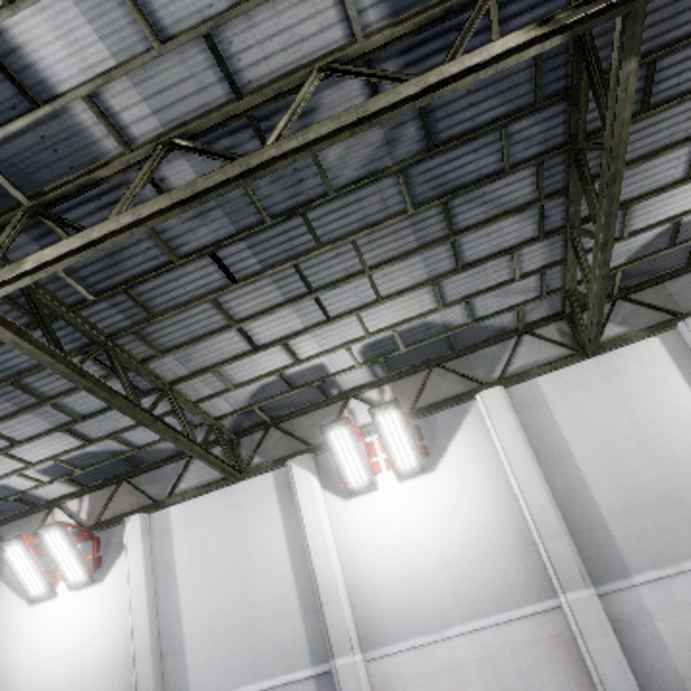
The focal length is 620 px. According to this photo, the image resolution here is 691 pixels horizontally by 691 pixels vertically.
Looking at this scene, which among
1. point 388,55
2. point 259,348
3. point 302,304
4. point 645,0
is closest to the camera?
point 645,0

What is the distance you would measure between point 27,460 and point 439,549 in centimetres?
853

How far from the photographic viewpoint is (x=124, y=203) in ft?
21.9

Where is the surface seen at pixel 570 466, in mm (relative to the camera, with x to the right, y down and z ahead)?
(4037, 2206, 11507)

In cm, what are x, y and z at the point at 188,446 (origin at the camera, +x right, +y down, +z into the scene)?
(-293, 187, 1115)

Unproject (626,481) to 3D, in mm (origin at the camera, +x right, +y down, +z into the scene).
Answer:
(4862, 2394, 11140)

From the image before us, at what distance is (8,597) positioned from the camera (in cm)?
1345

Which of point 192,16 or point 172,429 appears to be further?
point 172,429

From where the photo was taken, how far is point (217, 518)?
509 inches

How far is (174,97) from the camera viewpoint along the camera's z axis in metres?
6.67

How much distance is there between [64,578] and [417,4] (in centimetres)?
1268

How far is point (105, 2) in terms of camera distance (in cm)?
568

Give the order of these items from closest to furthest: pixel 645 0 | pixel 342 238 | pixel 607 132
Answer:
pixel 645 0, pixel 607 132, pixel 342 238

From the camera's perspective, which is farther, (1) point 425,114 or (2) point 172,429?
(2) point 172,429

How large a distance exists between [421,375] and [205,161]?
7.21m

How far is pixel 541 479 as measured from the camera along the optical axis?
11.3m

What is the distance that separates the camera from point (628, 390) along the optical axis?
11844mm

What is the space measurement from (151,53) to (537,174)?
5.69m

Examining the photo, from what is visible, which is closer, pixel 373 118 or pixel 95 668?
pixel 373 118

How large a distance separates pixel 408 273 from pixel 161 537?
7830mm

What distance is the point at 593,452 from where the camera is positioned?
11.5 meters

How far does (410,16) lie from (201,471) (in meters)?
10.2

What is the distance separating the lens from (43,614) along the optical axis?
13024mm
